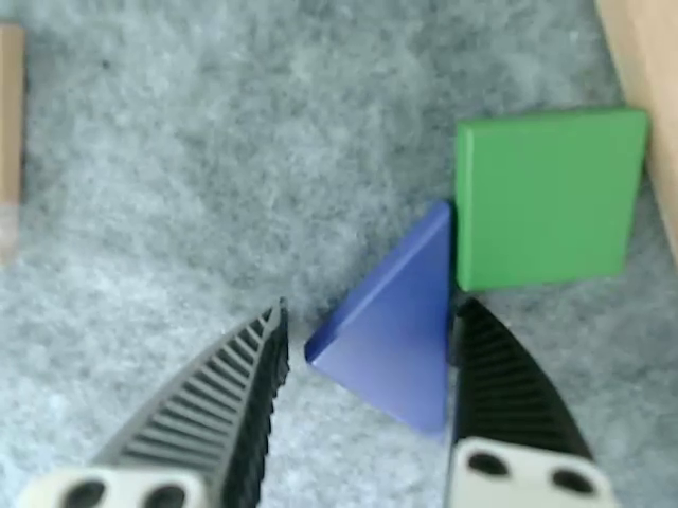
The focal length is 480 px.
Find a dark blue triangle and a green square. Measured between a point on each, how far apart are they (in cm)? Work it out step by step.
Dark blue triangle: at (397, 328), depth ≈ 11.5 cm
Green square: at (545, 197), depth ≈ 10.1 cm
Gap in the image plane ≈ 4.2 cm
Depth gap = 11.5 − 10.1 = 1.4 cm
Total distance = √(gap in the image plane² + depth gap²) = √(4.2² + 1.4²) = 4.4 cm
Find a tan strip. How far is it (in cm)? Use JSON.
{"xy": [10, 137], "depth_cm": 9.9}
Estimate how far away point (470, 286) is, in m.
0.109
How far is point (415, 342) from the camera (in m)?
0.117
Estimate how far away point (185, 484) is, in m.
0.070
